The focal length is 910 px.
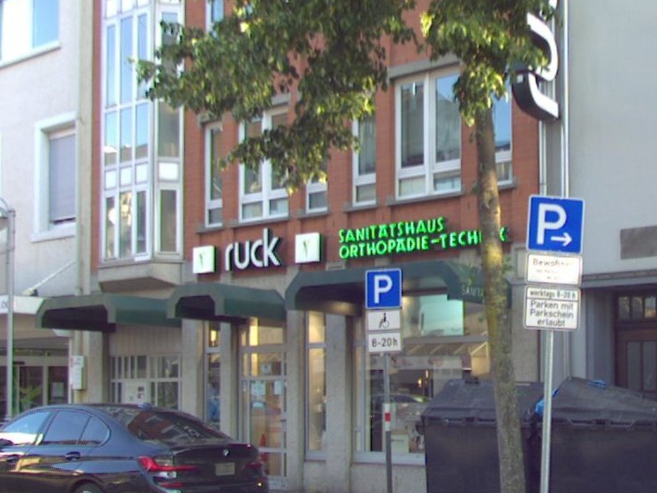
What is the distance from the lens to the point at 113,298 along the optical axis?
14193 millimetres

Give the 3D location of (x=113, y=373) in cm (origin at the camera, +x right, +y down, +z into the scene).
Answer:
(-375, 218, 1623)

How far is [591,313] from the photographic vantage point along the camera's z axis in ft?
21.3

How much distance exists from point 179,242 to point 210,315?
1908mm

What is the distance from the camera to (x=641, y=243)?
10.3 meters

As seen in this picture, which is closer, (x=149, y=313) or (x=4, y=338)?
(x=149, y=313)

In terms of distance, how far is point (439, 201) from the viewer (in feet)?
40.0

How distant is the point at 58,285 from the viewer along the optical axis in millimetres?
17213

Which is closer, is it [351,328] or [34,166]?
[351,328]

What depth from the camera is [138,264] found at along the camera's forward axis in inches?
596

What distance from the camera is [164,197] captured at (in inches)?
638

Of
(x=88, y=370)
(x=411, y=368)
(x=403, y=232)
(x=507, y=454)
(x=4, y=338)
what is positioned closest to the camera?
(x=507, y=454)

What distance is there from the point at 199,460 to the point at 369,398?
4794 mm

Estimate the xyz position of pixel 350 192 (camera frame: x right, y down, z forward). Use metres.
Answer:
(0.34, -0.73, 13.23)

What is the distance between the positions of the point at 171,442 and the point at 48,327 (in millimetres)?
7069

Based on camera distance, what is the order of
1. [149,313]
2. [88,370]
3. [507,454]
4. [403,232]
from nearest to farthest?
1. [507,454]
2. [403,232]
3. [149,313]
4. [88,370]

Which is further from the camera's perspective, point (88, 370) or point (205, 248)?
point (88, 370)

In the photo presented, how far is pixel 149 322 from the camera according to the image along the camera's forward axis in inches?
572

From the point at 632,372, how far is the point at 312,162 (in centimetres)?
512

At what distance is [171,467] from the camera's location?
8.71 meters

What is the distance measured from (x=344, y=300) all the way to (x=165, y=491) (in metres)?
4.63

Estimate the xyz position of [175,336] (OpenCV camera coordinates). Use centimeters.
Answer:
(-250, 147, 1522)

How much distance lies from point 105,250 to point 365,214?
521 centimetres
